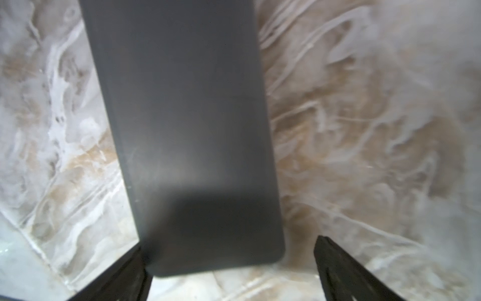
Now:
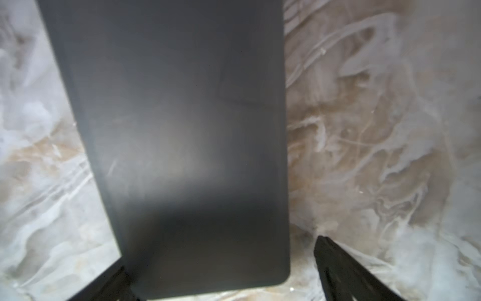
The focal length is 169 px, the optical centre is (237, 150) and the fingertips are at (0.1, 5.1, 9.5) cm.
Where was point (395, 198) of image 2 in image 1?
[406, 169]
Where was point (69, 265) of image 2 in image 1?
[110, 260]
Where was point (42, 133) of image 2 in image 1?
[92, 142]
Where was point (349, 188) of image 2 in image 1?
[357, 164]
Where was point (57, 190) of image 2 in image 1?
[102, 189]
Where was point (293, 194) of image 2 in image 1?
[303, 175]
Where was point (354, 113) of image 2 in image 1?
[348, 93]
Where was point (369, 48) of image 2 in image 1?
[349, 36]
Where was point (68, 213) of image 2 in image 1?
[110, 210]
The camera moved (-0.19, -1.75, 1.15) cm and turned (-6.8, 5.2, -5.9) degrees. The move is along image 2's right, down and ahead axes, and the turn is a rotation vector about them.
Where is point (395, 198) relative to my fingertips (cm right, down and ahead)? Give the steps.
In image 1: (406, 169)
Lens distortion: small
With the camera's turn undone = (406, 169) rotated by (6.8, -5.2, 5.9) degrees = (375, 163)
Shift in y = 163 − 198 = -35 px
Pixels from centre = 163 − 150 = 13 px
Depth = (focal length × move down − pixels from centre × move ahead) ÷ shift = (169 × (-1.75) − 13 × 1.15) ÷ (-35) = (-295.75 − 14.95) ÷ (-35) = -310.7 ÷ (-35) = 8.9 cm
Right of the camera ≈ 8.4 cm
Down from the camera ≈ 2.4 cm
From the fingertips = (right, down, depth) − fingertips = (8.4, 2.4, 8.9) − (0.1, 5.1, 9.5) = (8.3, -2.7, -0.6) cm
Between the fingers? no
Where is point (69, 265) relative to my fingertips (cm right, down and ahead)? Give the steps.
In image 1: (110, 260)
Lens distortion: small
With the camera's turn undone = (110, 260) rotated by (6.8, -5.2, 5.9) degrees = (84, 226)
Shift in y = 226 − 265 = -39 px
Pixels from centre = 226 − 150 = 76 px
Depth = (focal length × move down − pixels from centre × move ahead) ÷ shift = (169 × (-1.75) − 76 × 1.15) ÷ (-39) = (-295.75 − 87.4) ÷ (-39) = -383.15 ÷ (-39) = 9.8 cm
Right of the camera ≈ -9.8 cm
Down from the camera ≈ 6.3 cm
From the fingertips = (right, down, depth) − fingertips = (-9.8, 6.3, 9.8) − (0.1, 5.1, 9.5) = (-9.9, 1.2, 0.3) cm
Between the fingers? no
